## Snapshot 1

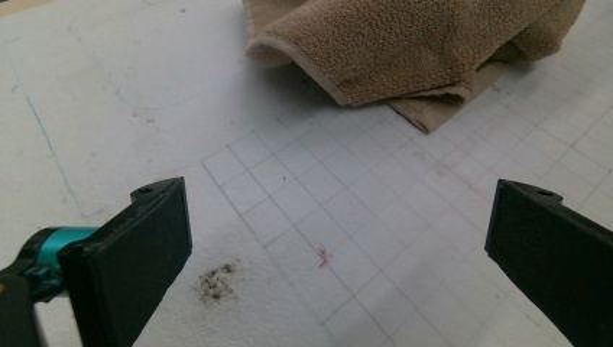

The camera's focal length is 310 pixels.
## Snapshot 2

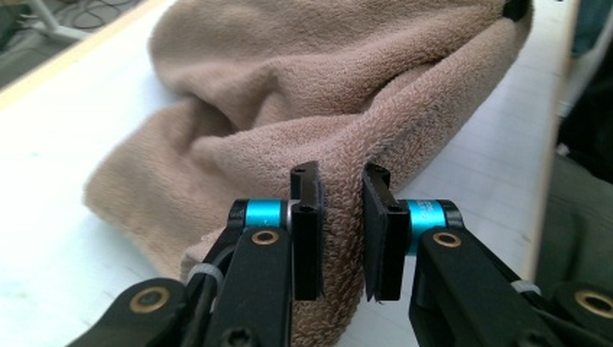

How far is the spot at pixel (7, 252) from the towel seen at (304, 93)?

258 millimeters

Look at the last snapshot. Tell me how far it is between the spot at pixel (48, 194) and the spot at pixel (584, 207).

501 millimeters

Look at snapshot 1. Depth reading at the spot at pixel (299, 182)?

189 millimeters

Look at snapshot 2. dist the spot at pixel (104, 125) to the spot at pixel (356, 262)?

318 millimeters

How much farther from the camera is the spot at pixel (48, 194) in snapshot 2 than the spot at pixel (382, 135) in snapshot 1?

60 millimeters

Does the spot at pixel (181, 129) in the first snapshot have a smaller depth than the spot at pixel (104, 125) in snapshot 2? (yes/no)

yes

